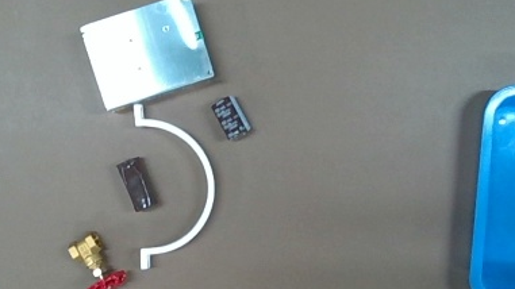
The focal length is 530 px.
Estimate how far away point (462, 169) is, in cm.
64.2
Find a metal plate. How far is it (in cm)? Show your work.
Location: (148, 50)
Endpoints: (94, 69), (202, 34)
Span in pixels = √((202 − 94)² + (69 − 34)²) = 114 px
True span ≈ 12.9 cm
Distance = focal length × true span ÷ span in pixels = 530 × 12.9 ÷ 114 = 60.0 cm
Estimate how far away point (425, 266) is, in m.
0.653
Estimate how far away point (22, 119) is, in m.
0.639
